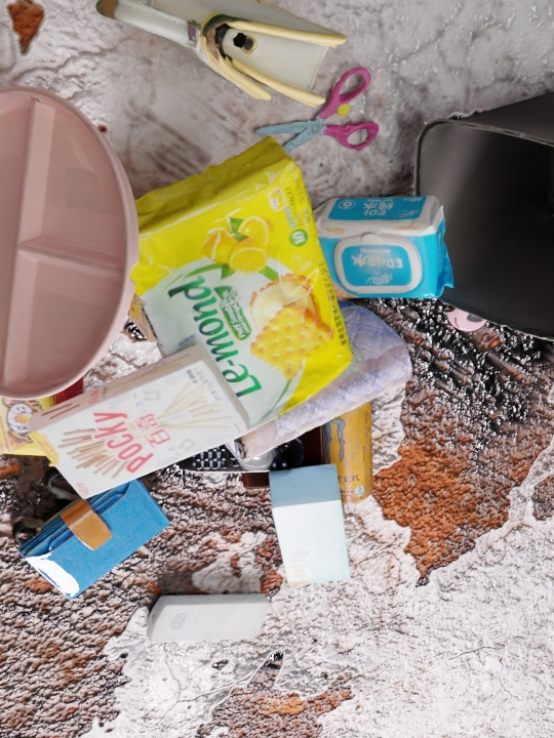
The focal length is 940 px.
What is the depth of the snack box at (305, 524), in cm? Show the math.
Edge pixels: (302, 466), (316, 583)
Real size across the view ≈ 13.2 cm
Size in the image = √((316 − 302)² + (583 − 466)²) = 118 px
Depth = focal length × real size ÷ size in the image = 940 × 13.2 ÷ 118 = 105.2 cm
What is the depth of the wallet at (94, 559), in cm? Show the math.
Edge pixels: (40, 573), (148, 490)
Real size across the view ≈ 13.7 cm
Size in the image = √((148 − 40)² + (573 − 490)²) = 136 px
Depth = focal length × real size ÷ size in the image = 940 × 13.7 ÷ 136 = 94.7 cm
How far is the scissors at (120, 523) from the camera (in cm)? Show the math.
Edge pixels: (27, 558), (155, 501)
Real size across the view ≈ 14.5 cm
Size in the image = √((155 − 27)² + (558 − 501)²) = 140 px
Depth = focal length × real size ÷ size in the image = 940 × 14.5 ÷ 140 = 97.4 cm
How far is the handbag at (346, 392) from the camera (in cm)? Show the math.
Edge pixels: (367, 308), (250, 458)
Real size across the view ≈ 18.7 cm
Size in the image = √((367 − 250)² + (458 − 308)²) = 190 px
Depth = focal length × real size ÷ size in the image = 940 × 18.7 ÷ 190 = 92.5 cm
